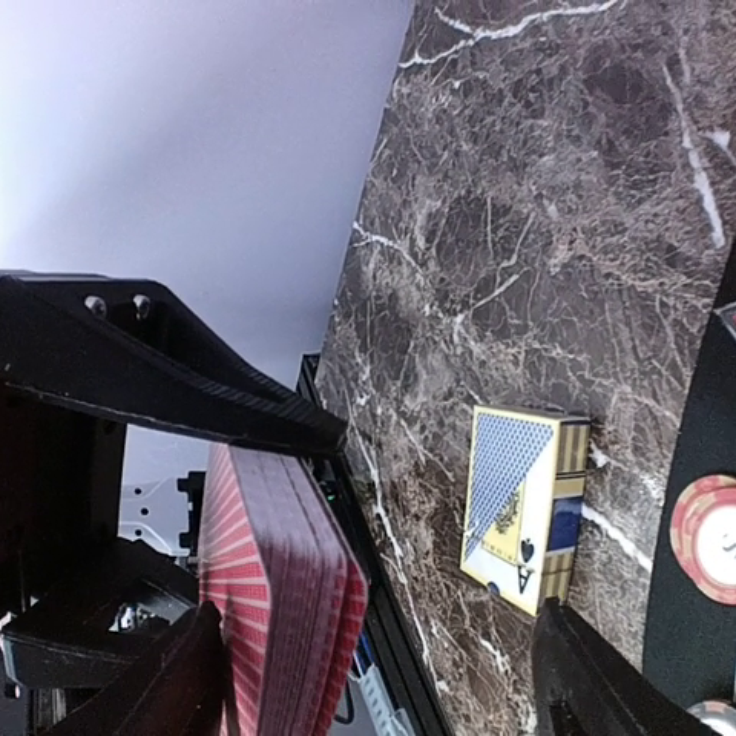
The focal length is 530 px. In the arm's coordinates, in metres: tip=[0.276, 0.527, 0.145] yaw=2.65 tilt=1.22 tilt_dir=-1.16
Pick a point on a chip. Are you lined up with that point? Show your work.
Chip: pixel (718, 713)
Going straight down, the gripper lands at: (380, 635)
Error right in the image ~ 0.010 m
Error up in the image ~ -0.058 m
Image right, in the arm's axes = (cos(yaw), sin(yaw)) = (cos(2.65), sin(2.65)) = (-0.882, 0.472)
Image up, in the arm's axes = (-sin(yaw), cos(yaw)) = (-0.472, -0.882)
Move = error right * image right + error up * image up = 0.010 * (-0.882, 0.472) + (-0.058) * (-0.472, -0.882) = (0.019, 0.056) m
Target = tip + move = (0.276, 0.527) + (0.019, 0.056) = (0.295, 0.583) m
Length of the move = sqrt(0.019**2 + 0.056**2) = 0.059 m
Lined up (within 0.02 m)? 0.059 >= 0.02, so no
